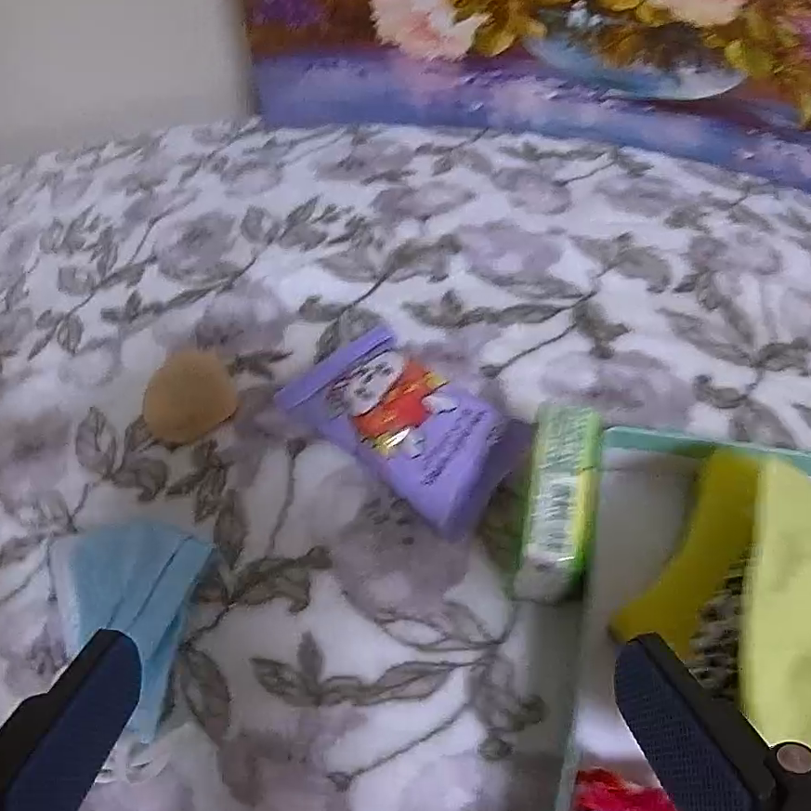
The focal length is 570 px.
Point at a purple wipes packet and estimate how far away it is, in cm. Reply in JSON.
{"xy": [437, 443], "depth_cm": 23.5}
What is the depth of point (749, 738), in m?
0.067
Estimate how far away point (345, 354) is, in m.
0.255
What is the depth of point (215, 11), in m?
0.396
